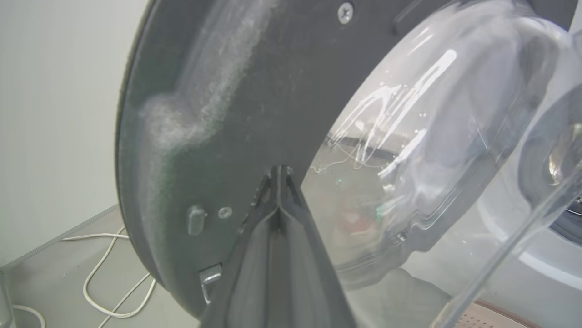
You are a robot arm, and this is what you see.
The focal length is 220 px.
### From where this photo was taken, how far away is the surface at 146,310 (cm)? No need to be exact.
about 54 centimetres

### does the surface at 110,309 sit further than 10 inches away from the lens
yep

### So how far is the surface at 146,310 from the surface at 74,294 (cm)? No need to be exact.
about 23 centimetres

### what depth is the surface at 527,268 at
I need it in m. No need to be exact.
about 0.40 metres

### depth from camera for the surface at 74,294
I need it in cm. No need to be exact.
about 57 centimetres

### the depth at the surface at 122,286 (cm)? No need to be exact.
about 59 centimetres

